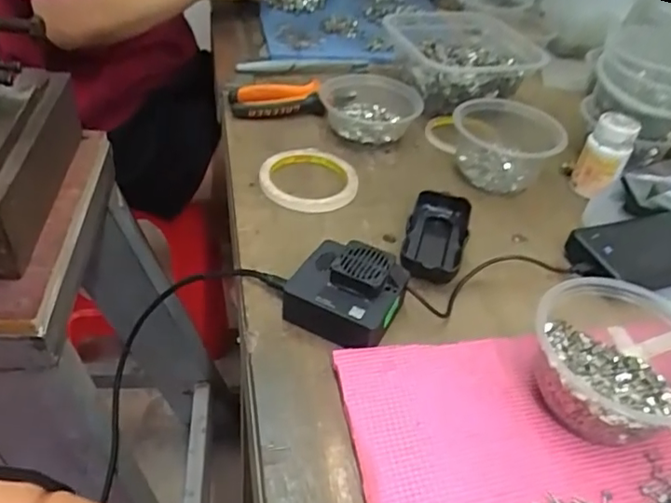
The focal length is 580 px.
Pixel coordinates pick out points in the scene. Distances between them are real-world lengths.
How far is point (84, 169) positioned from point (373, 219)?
0.32m

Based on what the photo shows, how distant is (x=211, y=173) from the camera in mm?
877

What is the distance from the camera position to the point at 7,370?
50.4 centimetres

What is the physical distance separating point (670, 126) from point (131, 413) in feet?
3.41

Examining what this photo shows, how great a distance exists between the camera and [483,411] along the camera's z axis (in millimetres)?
392

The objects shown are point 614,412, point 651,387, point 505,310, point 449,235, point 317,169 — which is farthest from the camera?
point 317,169

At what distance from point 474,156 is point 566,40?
384 millimetres

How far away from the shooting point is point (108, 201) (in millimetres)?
704

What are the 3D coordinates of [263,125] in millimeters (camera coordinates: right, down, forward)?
(-81, -142, 653)

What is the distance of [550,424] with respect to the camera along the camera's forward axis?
0.39m

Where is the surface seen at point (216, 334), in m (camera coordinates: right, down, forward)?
(-0.262, 0.184, 1.283)

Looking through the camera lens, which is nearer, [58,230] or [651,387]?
[651,387]

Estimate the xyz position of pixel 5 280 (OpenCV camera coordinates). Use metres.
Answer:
(-0.280, 0.025, 0.493)

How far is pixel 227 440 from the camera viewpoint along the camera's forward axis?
1100 mm

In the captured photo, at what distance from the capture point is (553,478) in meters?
0.36

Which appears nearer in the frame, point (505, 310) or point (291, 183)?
point (505, 310)

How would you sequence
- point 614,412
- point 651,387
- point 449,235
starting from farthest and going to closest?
point 449,235, point 651,387, point 614,412

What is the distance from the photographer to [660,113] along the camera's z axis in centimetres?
59.1

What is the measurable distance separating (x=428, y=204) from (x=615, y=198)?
0.689ft

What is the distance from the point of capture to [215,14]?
786 millimetres

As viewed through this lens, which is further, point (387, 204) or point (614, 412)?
point (387, 204)

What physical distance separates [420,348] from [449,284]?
0.08 meters

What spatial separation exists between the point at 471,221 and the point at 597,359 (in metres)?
0.17
